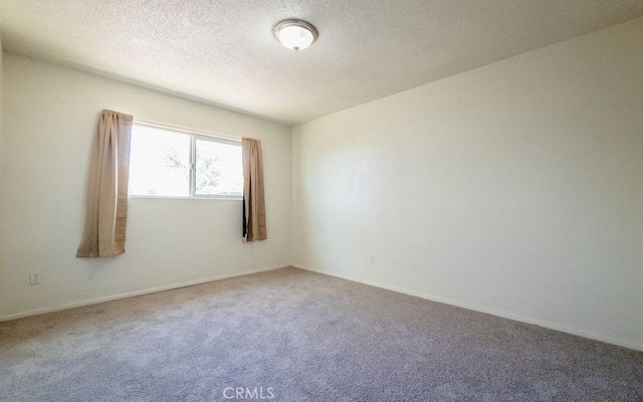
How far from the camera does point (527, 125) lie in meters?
2.58

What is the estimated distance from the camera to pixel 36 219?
2721mm

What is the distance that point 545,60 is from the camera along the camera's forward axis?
8.21 feet

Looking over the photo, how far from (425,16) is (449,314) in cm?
267

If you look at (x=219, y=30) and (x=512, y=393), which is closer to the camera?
(x=512, y=393)

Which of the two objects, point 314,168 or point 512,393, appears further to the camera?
point 314,168

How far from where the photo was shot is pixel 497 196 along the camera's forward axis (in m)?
2.76

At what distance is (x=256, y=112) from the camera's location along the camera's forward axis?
4285 mm

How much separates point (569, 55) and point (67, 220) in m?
5.06

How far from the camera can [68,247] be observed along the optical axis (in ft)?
9.43

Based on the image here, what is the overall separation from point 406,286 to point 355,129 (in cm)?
230

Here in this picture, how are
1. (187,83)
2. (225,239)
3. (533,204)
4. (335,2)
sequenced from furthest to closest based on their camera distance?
(225,239) > (187,83) > (533,204) > (335,2)

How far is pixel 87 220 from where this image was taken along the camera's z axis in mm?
2951

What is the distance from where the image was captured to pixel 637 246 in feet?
6.85

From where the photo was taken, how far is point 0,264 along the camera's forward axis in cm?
254

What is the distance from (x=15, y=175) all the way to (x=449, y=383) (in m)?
4.05

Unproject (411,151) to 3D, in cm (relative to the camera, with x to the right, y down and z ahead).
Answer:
(113, -62, 343)

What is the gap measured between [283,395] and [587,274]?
8.41ft

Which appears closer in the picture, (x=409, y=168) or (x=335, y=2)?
(x=335, y=2)

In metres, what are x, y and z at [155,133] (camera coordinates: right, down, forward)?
(-2.14, -0.87, 3.53)

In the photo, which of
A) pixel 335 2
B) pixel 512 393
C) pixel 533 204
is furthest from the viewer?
pixel 533 204

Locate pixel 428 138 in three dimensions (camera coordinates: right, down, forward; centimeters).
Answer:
(128, -75, 328)

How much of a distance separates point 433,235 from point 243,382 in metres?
2.46
